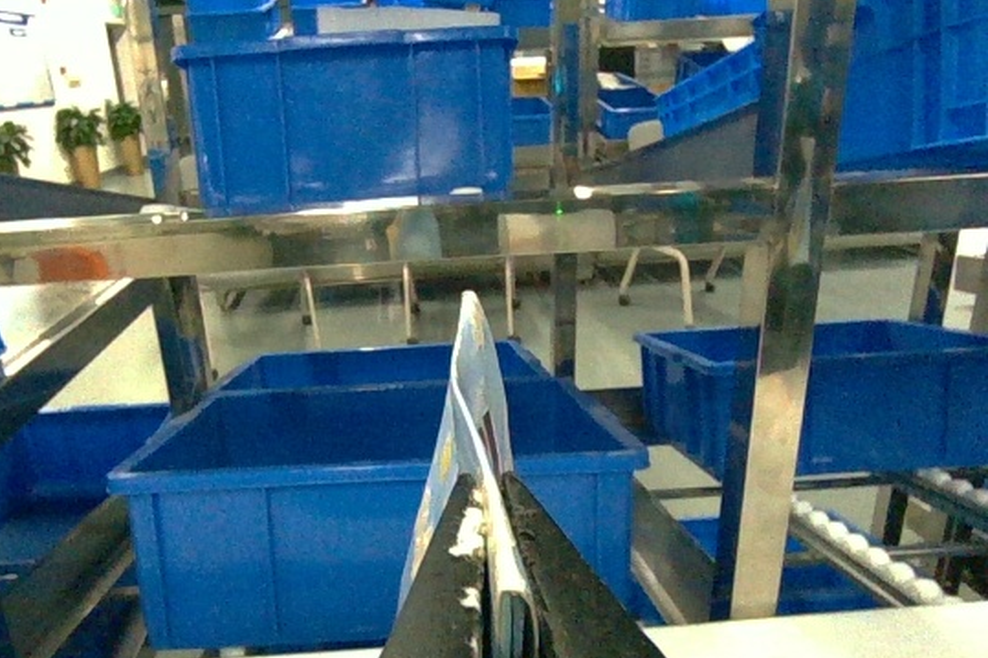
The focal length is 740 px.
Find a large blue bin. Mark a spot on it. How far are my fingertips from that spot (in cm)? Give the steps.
Where the fingertips would meet: at (481, 501), depth ≈ 10.0 cm
Large blue bin: at (362, 116), depth ≈ 76.1 cm
Ahead = object depth - fingertip depth = 76.1 - 10.0 = 66.1 cm
Right of the fingertips ≈ -6.6 cm
Down from the fingertips ≈ -24.8 cm
Distance = √(ahead² + right² + down²) = √(66.1² + (-6.6)² + (-24.8)²) = 70.9 cm
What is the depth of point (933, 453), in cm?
103.5
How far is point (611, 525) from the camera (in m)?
0.655
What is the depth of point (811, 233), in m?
0.484
